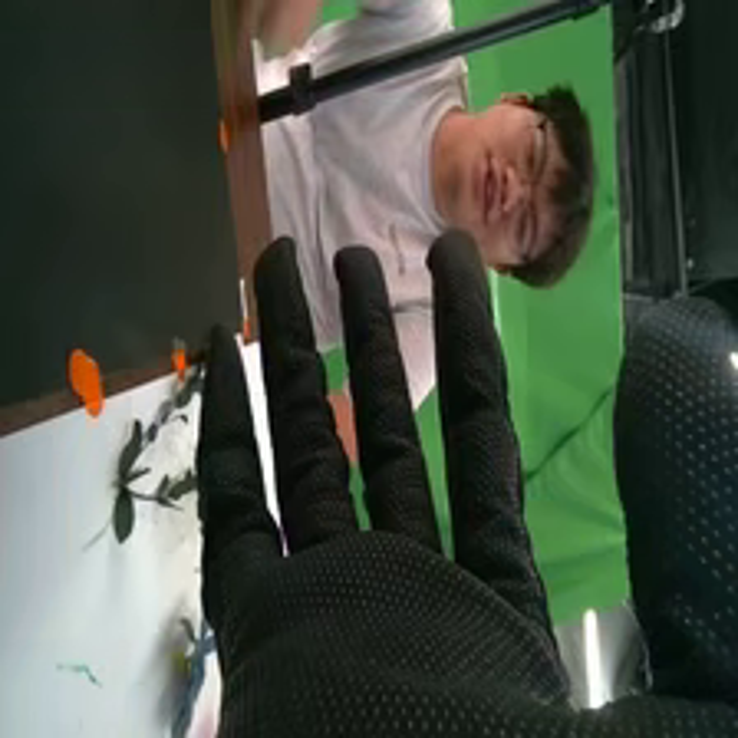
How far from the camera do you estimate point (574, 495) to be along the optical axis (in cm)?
162.3

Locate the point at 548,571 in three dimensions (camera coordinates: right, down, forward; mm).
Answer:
(807, 530, 1698)

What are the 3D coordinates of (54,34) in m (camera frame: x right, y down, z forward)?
(-0.163, -0.096, 0.190)

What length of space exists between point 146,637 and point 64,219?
13.6cm

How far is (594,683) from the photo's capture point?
9.995ft

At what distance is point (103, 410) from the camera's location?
0.199m

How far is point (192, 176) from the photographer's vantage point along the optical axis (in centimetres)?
31.8

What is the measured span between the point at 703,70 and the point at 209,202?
3.912m

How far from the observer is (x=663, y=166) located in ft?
10.280

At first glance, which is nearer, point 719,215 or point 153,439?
point 153,439

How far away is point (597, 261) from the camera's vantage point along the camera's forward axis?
5.248 feet

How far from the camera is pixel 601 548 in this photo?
166.2 centimetres

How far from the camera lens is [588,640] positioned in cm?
304.0

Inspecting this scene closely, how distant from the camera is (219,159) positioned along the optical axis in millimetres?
374

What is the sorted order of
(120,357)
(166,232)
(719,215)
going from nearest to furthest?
(120,357)
(166,232)
(719,215)

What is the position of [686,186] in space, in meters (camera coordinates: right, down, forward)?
(2.597, -0.838, 3.047)

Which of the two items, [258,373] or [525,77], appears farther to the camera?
[525,77]

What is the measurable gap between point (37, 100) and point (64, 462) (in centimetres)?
9.9

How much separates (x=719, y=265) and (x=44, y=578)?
12.950 ft

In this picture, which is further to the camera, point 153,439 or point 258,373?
point 258,373

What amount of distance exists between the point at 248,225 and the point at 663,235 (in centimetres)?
383.0

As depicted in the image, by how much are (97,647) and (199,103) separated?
270 millimetres

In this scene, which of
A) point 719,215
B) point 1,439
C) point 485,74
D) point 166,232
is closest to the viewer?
point 1,439
